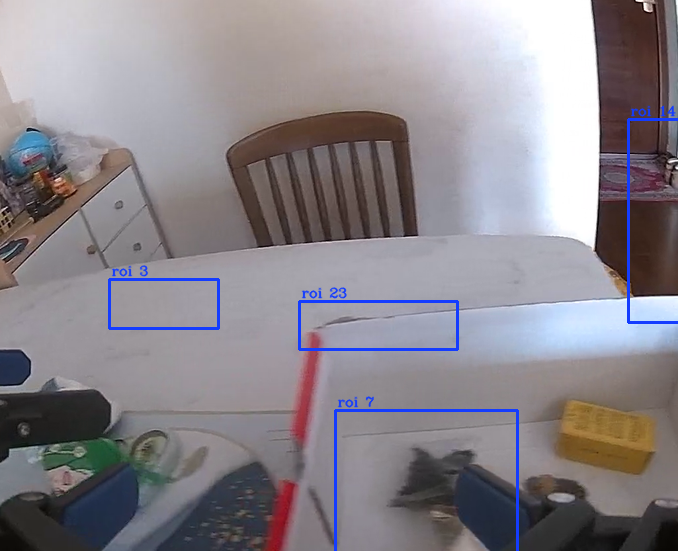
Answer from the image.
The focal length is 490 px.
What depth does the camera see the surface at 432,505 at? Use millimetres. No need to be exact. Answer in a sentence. The surface at 432,505 appears at a camera distance of 297mm.
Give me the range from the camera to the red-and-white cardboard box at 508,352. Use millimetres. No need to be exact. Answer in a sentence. The distance between the camera and the red-and-white cardboard box at 508,352 comes out to 324mm.
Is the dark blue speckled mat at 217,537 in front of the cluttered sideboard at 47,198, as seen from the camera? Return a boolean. True
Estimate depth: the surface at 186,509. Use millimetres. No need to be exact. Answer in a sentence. The distance between the lens and the surface at 186,509 is 343mm.
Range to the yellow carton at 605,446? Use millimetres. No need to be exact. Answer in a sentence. The z-distance from the camera to the yellow carton at 605,446 is 290mm.
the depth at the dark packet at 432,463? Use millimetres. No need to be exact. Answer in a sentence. The distance from the camera to the dark packet at 432,463 is 315mm.
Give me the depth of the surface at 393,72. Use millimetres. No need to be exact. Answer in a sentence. The camera sees the surface at 393,72 at a depth of 1168mm.
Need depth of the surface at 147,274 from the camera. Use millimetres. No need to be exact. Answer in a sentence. Along the camera's viewing axis, the surface at 147,274 is 709mm out.
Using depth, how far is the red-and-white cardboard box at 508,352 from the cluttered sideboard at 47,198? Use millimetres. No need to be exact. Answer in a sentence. The red-and-white cardboard box at 508,352 and the cluttered sideboard at 47,198 are 1246mm apart.
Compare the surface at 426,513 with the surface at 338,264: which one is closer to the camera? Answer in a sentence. Of the surface at 338,264 and the surface at 426,513, the one nearer the lens is the surface at 426,513.
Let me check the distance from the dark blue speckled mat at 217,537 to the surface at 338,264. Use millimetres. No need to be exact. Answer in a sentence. The distance of the dark blue speckled mat at 217,537 from the surface at 338,264 is about 374mm.
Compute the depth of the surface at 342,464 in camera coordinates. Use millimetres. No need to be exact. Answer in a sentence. The depth of the surface at 342,464 is 347mm.
